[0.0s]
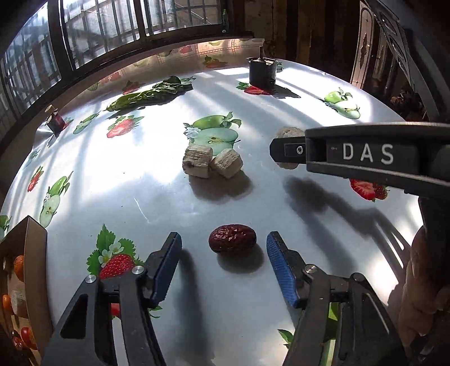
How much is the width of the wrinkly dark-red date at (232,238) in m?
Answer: 0.020 m
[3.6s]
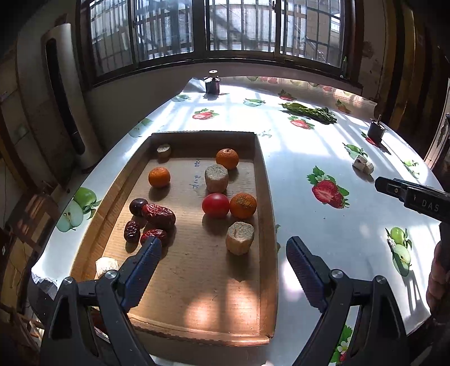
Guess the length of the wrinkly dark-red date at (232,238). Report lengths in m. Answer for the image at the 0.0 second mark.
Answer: 0.033 m
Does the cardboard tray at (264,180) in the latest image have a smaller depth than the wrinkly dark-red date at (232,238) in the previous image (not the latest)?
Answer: no
